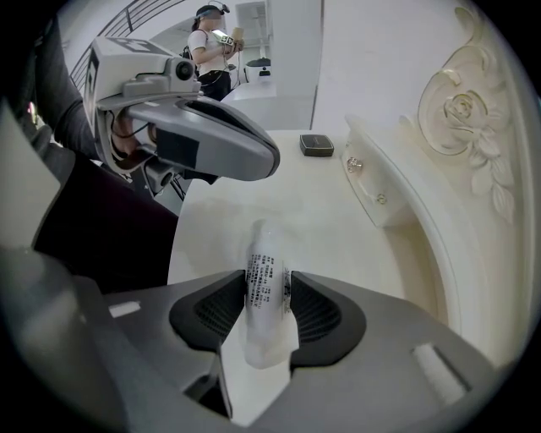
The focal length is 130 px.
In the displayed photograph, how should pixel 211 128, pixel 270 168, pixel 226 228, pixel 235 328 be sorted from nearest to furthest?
pixel 211 128, pixel 270 168, pixel 235 328, pixel 226 228

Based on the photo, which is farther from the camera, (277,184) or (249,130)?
(277,184)

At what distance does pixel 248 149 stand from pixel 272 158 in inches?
0.68

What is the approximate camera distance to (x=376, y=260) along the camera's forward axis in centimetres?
13.4

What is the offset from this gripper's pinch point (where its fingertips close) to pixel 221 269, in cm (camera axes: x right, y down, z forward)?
(-5.1, 1.5, 3.7)

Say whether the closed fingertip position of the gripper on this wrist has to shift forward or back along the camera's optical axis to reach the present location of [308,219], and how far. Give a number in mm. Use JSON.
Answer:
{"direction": "forward", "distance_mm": 65}

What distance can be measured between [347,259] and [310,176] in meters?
0.145

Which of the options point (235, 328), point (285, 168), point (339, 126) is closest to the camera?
point (235, 328)

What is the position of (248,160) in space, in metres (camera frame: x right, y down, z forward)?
(-0.012, -0.031, 0.071)

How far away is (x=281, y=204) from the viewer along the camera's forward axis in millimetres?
187

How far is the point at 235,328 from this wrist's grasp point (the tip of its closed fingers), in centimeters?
7.8

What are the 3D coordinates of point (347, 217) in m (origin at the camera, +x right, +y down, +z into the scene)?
(0.112, 0.007, 0.169)

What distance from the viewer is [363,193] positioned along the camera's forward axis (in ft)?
0.554

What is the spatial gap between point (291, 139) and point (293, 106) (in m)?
0.618

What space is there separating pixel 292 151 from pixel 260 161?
215 millimetres

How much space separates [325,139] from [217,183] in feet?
0.790

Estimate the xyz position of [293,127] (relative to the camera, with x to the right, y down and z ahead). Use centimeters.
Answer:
(16.5, -58.4, 77.3)

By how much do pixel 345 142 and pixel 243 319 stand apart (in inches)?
15.97

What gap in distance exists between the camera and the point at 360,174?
167mm

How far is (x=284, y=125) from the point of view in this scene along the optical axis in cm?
77.1

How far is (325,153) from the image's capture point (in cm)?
23.7

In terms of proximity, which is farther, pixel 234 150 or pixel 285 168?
pixel 285 168

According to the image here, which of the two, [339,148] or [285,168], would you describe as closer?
[285,168]

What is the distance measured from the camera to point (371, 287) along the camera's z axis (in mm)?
118

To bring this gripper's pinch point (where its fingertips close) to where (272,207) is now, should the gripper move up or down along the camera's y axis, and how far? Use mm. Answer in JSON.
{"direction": "up", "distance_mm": 61}

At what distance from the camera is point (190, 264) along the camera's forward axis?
146 mm

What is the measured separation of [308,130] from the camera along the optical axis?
1.031ft
